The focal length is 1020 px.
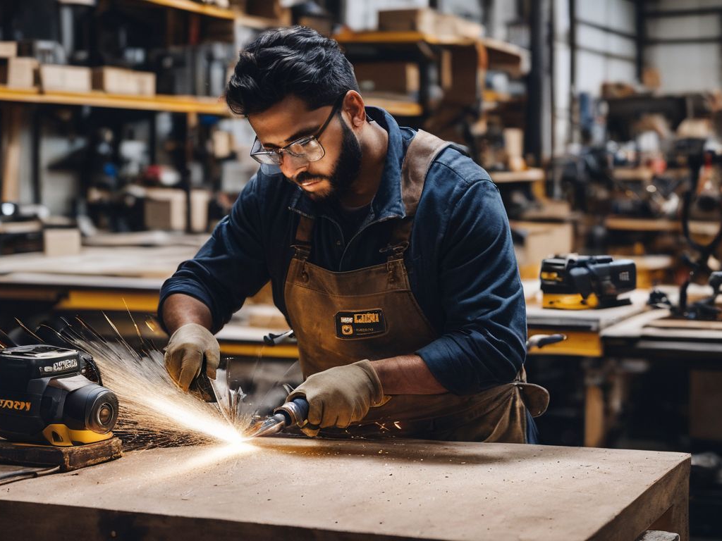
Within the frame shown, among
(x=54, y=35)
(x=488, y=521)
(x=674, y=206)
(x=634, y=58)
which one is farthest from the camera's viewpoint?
(x=634, y=58)

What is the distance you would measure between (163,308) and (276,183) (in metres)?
0.41

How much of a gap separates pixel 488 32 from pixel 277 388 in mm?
10007

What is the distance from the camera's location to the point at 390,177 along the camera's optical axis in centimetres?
228

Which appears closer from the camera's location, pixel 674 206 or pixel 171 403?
pixel 171 403

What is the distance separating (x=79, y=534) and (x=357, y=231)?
0.95m

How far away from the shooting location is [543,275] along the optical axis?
3.76 meters

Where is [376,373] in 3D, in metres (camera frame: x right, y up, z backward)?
(0.03, -0.21, -2.04)

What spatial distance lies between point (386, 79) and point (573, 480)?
20.5 feet

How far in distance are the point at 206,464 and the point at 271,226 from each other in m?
0.72

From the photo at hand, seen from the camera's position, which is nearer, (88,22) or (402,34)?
(88,22)

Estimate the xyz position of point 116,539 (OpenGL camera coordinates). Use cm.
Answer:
(-38, -42, -160)

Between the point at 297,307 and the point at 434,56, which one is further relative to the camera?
the point at 434,56

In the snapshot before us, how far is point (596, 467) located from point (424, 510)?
17.2 inches

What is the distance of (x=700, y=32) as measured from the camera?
19687 mm

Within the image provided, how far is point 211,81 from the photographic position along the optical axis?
6162 millimetres

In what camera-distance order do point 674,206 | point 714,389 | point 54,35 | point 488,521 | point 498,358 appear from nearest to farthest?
point 488,521 → point 498,358 → point 714,389 → point 54,35 → point 674,206

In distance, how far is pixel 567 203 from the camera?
25.9 feet

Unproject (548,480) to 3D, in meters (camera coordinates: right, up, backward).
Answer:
(0.33, -0.37, -1.78)

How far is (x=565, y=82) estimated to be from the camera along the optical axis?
1626cm

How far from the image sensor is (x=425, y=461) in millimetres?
1939

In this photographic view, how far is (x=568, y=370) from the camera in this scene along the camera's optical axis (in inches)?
197

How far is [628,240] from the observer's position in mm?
7743
